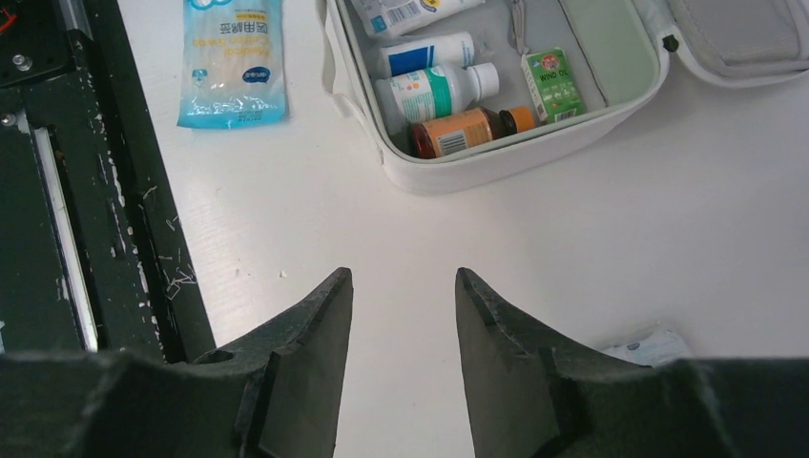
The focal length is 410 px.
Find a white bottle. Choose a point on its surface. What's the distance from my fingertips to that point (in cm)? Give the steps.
Where the fingertips would meet: at (403, 276), depth ≈ 14.9 cm
White bottle: at (428, 94), depth ≈ 32.5 cm
Forward = object depth - fingertip depth = 32.5 - 14.9 = 17.6 cm
Right of the fingertips ≈ 1.8 cm
Down from the fingertips ≈ -12.4 cm
Straight-line distance = sqrt(forward^2 + right^2 + down^2) = sqrt(17.6^2 + 1.8^2 + (-12.4)^2) = 21.6 cm
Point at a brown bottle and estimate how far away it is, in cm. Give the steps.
Location: (473, 128)
Edges: (411, 145), (532, 112)
Span in pixels = sqrt((532 - 411)^2 + (145 - 112)^2) = 125 px
Actual span ≈ 10.4 cm
Distance = focal length * actual span / span in pixels = 410 * 10.4 / 125 = 34.1 cm
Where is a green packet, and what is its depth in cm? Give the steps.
Location: (549, 76)
Edges: (531, 92), (573, 78)
Span in pixels = sqrt((573 - 531)^2 + (92 - 78)^2) = 44 px
Actual span ≈ 3.7 cm
Distance = focal length * actual span / span in pixels = 410 * 3.7 / 44 = 34.5 cm
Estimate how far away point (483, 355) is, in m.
0.094
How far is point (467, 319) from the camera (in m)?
0.115
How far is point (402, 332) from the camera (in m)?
0.343
